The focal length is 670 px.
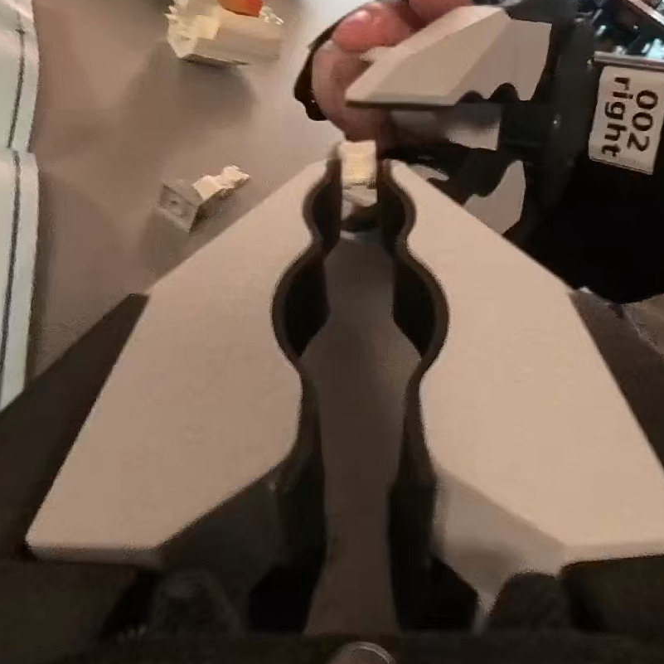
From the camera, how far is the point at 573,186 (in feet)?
1.10

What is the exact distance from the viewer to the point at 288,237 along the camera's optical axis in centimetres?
10.7

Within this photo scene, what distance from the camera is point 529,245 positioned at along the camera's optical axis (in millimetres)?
358

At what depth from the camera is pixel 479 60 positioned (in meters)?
0.17

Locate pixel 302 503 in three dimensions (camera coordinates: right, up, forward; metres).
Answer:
(-0.003, -0.018, 0.078)

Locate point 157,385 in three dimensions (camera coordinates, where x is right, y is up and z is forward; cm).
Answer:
(-2.1, -0.5, 8.4)

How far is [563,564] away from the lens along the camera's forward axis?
0.07m

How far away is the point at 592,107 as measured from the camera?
10.16 inches

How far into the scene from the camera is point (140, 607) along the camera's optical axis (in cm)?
6.6

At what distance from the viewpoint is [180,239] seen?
0.24 m

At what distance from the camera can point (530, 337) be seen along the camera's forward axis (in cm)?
8.8
